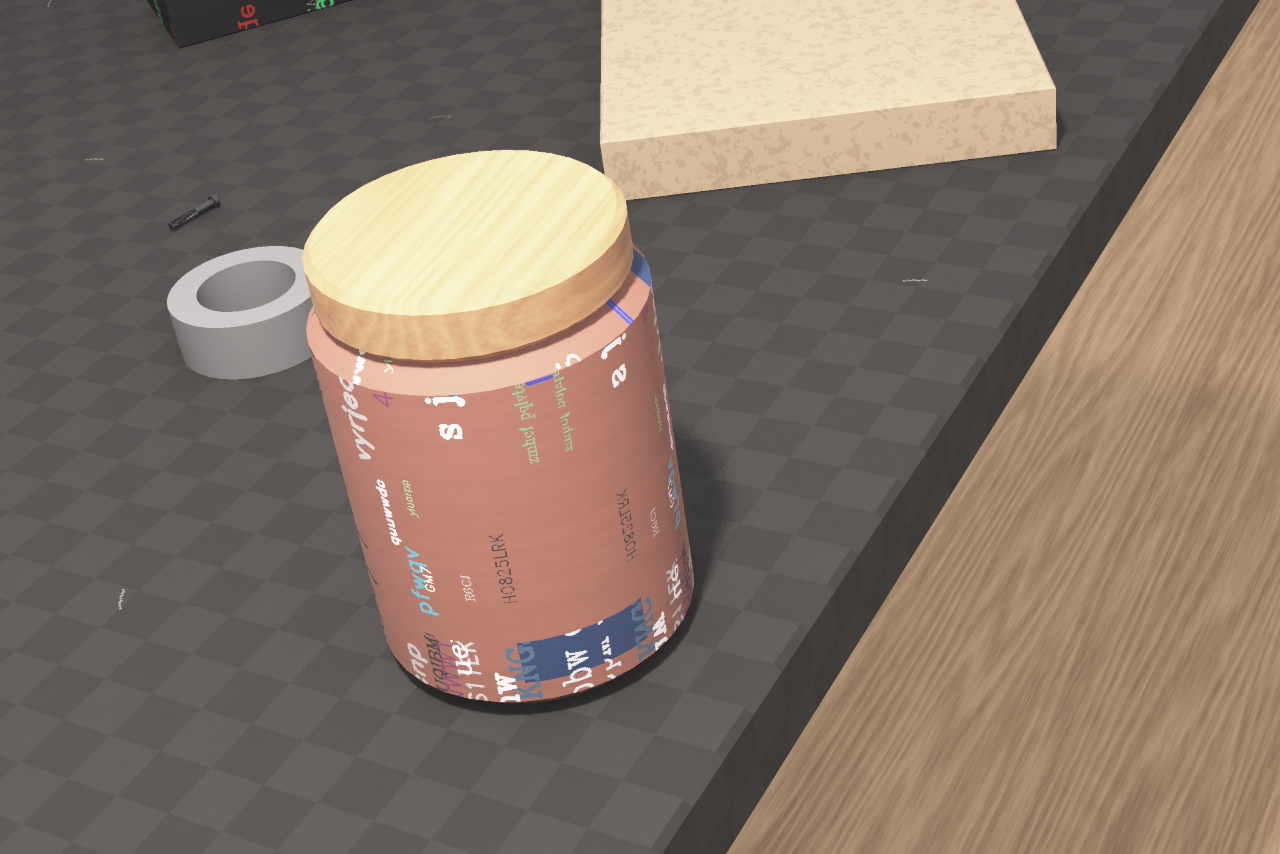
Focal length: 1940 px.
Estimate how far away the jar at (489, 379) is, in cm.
45.3
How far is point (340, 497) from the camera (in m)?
0.55
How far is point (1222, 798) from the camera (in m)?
1.66
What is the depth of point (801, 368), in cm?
57.1
